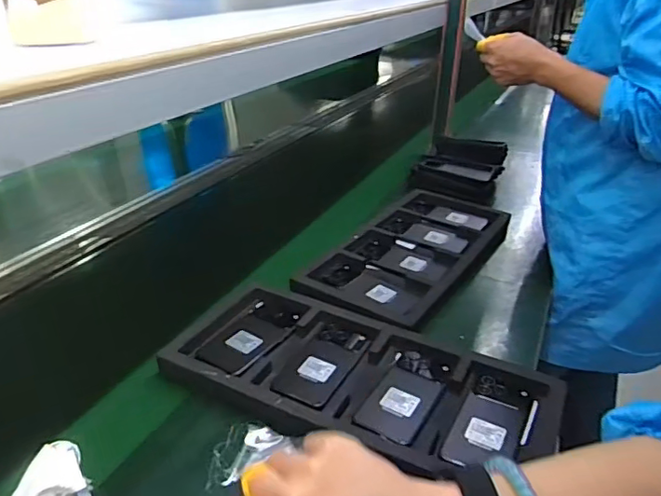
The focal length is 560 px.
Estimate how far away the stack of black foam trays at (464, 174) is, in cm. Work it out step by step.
Edge pixels: (410, 171), (495, 191)
Actual size ≈ 20.9 cm
Size in the image = sqrt((495 - 410)^2 + (191 - 171)^2) = 87 px
Distance = focal length * actual size / size in the image = 560 * 20.9 / 87 = 134.5 cm
